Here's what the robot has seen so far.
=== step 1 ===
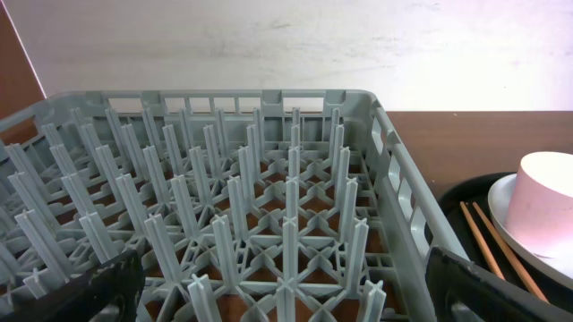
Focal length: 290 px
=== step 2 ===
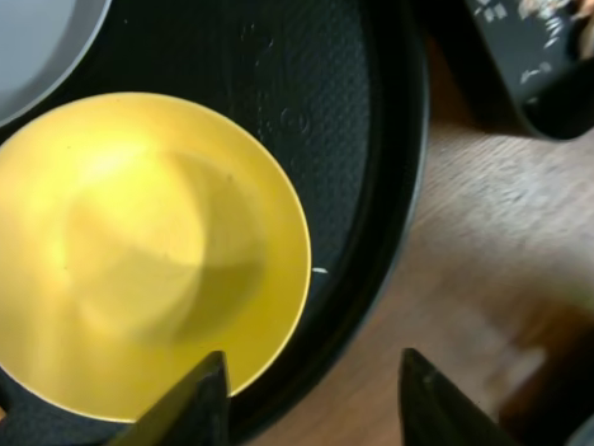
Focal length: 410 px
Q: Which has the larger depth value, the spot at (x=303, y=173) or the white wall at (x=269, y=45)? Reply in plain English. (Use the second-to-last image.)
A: I'd go with the white wall at (x=269, y=45).
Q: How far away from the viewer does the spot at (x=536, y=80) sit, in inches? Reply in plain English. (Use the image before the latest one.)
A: Around 22.5 in.
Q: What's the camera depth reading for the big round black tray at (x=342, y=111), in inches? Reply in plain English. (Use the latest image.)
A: The big round black tray at (x=342, y=111) sits about 8.0 in away.
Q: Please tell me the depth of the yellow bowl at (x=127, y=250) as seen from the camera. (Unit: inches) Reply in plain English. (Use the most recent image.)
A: Estimated at 7.5 in.
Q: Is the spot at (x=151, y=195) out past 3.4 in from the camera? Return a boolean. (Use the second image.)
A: true
